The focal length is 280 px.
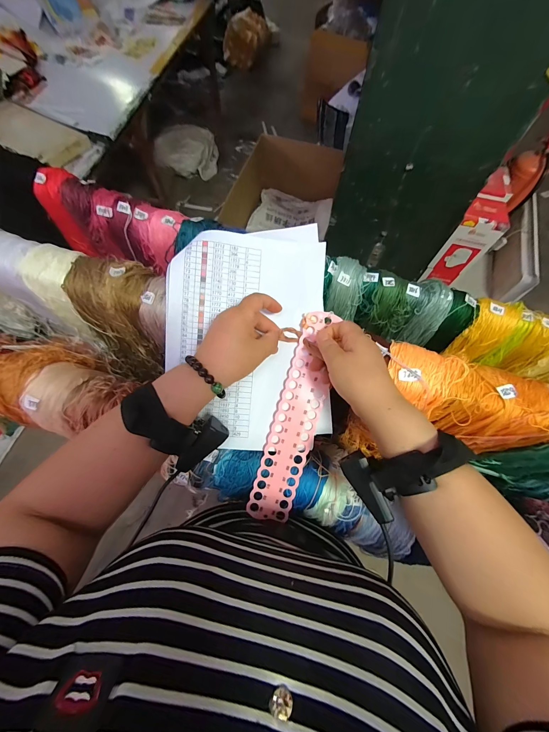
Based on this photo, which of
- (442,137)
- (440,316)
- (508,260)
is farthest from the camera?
(508,260)

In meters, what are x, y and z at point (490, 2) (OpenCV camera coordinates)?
(0.398, -0.670, 0.508)

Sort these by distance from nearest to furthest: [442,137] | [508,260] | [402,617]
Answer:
[402,617]
[442,137]
[508,260]

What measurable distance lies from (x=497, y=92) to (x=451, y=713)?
1.00 metres

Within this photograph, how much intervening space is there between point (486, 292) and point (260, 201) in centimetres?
130.5

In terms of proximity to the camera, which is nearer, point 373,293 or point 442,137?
point 373,293

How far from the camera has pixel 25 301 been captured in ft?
1.74

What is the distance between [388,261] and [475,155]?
0.40 m

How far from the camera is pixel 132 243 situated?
22.95 inches

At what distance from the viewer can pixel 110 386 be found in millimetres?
419

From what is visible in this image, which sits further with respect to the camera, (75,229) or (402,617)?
(75,229)

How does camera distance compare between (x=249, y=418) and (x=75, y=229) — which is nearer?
(x=249, y=418)

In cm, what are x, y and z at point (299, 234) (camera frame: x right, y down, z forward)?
(3.6, -18.6, 39.2)

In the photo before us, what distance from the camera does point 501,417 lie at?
36.7 centimetres

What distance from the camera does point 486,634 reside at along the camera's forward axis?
9.03 inches

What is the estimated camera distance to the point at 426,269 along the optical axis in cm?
108.5

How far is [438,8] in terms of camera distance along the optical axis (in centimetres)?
53.2

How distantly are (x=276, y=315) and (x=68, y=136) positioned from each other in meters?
1.43

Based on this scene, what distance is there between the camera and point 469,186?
2.534 feet

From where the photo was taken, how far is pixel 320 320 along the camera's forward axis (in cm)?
38.2

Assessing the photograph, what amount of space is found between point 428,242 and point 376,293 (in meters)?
0.64

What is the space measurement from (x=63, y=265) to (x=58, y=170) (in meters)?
0.29

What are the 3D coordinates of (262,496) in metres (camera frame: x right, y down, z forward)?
(-0.016, 0.177, 0.374)
